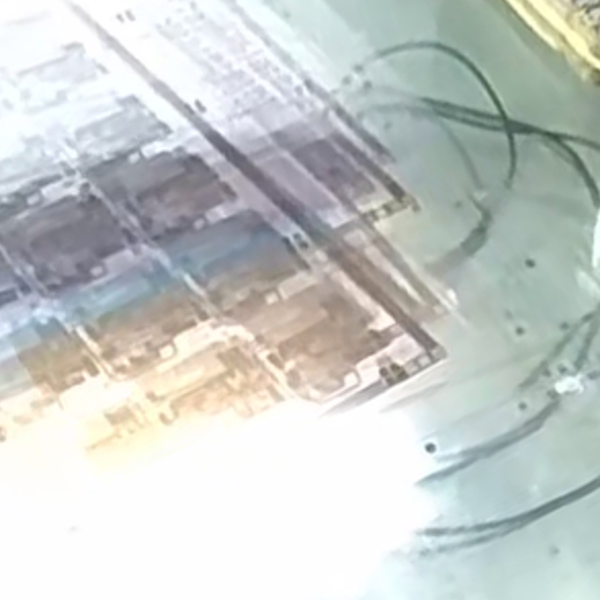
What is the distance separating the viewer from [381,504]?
1.072ft

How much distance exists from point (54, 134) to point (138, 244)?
2.32 inches

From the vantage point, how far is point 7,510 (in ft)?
1.030

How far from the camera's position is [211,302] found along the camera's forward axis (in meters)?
0.365

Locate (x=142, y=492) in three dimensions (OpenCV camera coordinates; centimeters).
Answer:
(-4.0, 4.9, 31.7)

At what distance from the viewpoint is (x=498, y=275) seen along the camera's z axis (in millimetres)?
628

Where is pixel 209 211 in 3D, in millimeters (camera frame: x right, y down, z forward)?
(-28, -27, 393)

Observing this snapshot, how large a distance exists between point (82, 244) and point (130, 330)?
0.127 feet

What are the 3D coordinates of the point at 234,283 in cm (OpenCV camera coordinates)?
(-1.9, -0.5, 37.1)

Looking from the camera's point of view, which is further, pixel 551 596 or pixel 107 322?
pixel 551 596

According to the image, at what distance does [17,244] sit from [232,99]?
0.097 metres

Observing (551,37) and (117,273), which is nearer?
(117,273)

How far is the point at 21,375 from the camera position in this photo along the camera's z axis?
0.343 meters

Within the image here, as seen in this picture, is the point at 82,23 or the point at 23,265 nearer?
the point at 23,265

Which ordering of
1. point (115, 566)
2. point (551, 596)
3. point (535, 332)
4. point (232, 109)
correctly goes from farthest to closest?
point (535, 332), point (551, 596), point (232, 109), point (115, 566)

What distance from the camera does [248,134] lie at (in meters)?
0.420

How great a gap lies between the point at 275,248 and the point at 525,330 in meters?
0.251

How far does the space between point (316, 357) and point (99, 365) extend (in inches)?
2.37

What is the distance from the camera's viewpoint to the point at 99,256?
0.377 m

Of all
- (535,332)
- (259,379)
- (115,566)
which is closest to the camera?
(115,566)

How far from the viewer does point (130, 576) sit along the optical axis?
30.1cm

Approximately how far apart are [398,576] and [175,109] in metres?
0.196

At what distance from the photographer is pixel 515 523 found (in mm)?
508
